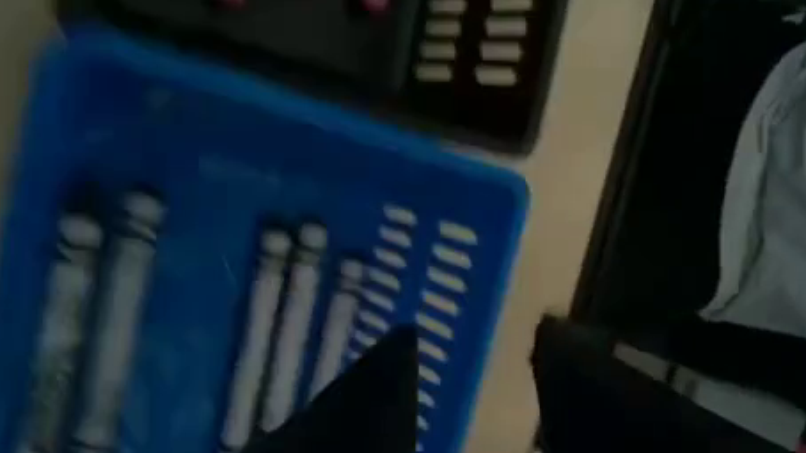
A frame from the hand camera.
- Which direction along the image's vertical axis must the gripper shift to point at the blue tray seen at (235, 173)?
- To line up on the blue tray, the camera view shows the gripper should go up.
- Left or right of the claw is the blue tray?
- To reach the blue tray, the hand has to go left.
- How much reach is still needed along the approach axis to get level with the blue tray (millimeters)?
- The forward distance from the fingertips along the gripper's pointing direction to the blue tray is 65 millimeters.
